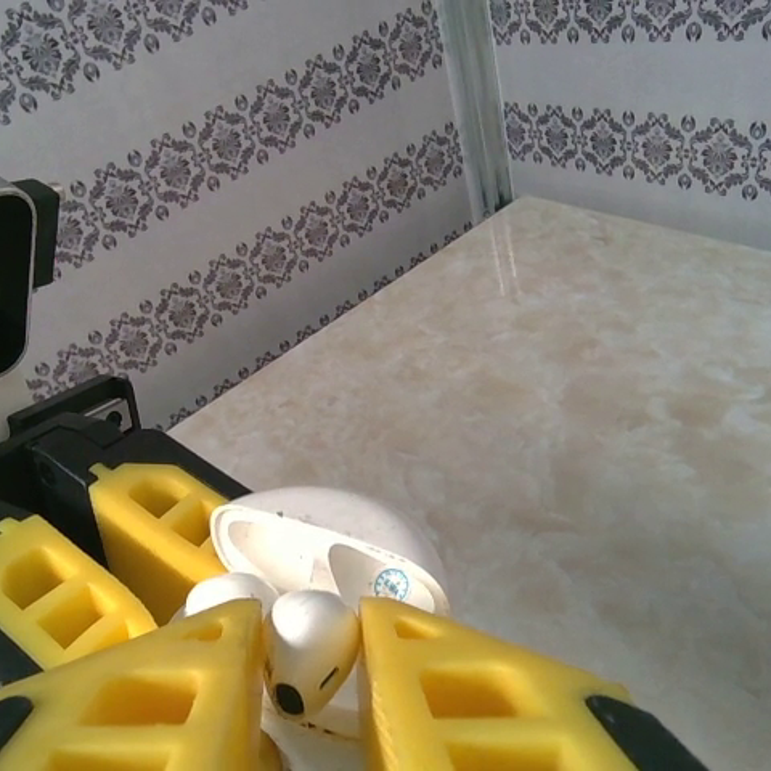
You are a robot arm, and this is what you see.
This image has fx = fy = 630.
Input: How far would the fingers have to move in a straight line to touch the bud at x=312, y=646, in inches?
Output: approximately 0.5 in
